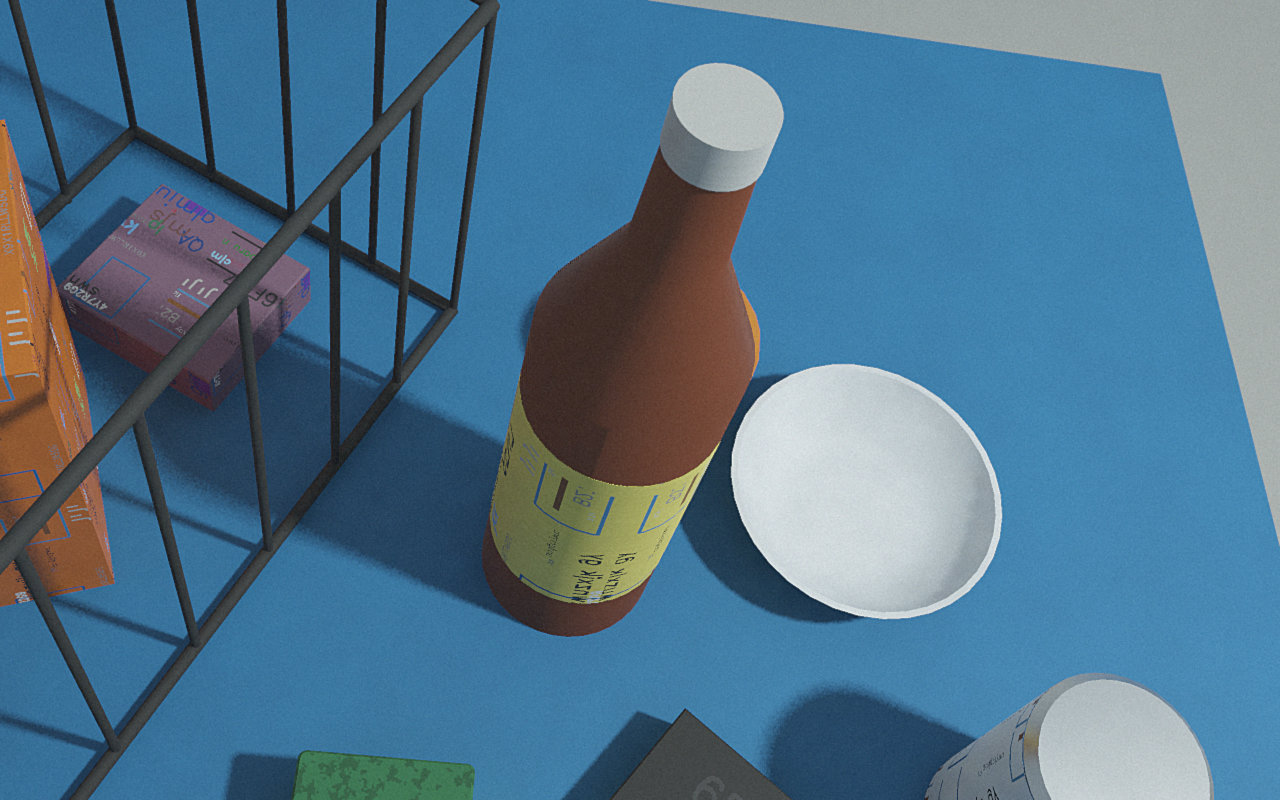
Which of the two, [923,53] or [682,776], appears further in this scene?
[923,53]

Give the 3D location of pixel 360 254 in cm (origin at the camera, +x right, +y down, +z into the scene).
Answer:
(-13.6, -7.1, 66.9)

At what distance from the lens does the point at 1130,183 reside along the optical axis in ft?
2.629

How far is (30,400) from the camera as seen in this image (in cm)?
43.7

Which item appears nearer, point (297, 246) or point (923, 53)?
point (297, 246)

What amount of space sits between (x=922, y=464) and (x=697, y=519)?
0.380 feet

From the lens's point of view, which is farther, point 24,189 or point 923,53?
point 923,53

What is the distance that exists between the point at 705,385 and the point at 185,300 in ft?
0.949

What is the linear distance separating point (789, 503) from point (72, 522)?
1.026 feet

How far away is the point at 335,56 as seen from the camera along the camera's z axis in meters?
0.736

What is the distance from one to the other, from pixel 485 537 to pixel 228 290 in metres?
0.212

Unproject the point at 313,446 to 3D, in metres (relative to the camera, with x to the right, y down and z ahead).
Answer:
(-0.147, 0.021, 0.622)

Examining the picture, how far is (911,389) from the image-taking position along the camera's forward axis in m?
0.663

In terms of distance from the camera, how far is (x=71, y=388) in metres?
0.538

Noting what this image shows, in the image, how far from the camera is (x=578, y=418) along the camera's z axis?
17.48 inches

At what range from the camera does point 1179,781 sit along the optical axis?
500 mm

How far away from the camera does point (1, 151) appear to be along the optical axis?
1.510ft
